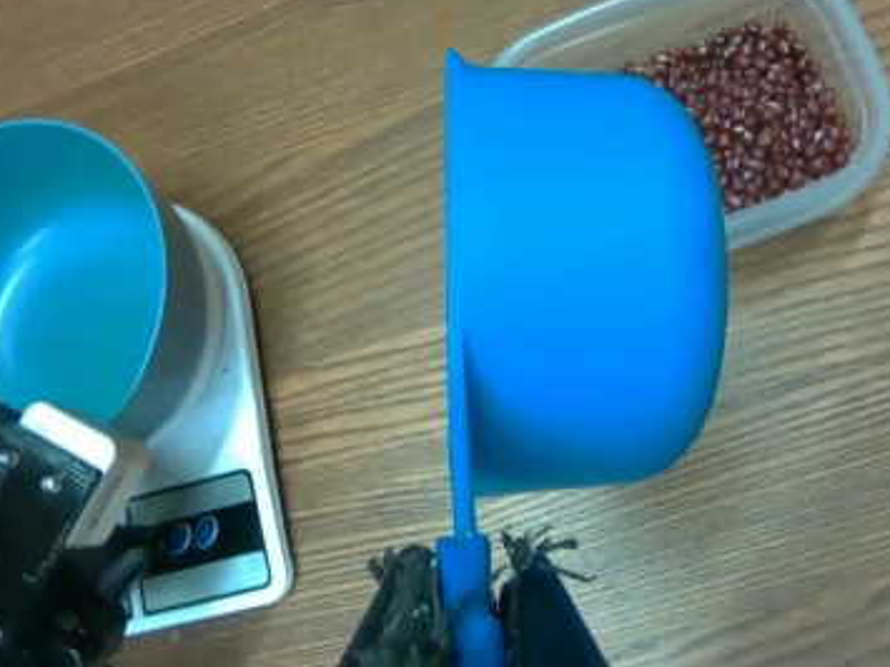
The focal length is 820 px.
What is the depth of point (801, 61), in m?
0.351
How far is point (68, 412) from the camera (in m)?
0.292
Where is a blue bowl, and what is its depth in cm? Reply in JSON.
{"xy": [16, 297], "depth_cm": 41.4}
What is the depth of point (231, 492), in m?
0.384
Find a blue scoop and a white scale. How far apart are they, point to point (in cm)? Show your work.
Blue scoop: pixel (585, 199), depth ~ 10.6 cm
White scale: pixel (216, 575), depth ~ 37.9 cm
Offset in the image plane ~ 20.2 cm
Depth offset = 37.9 - 10.6 = 27.3 cm
Total distance = sqrt(offset in the image plane**2 + depth offset**2) = sqrt(20.2**2 + 27.3**2) = 34.0 cm
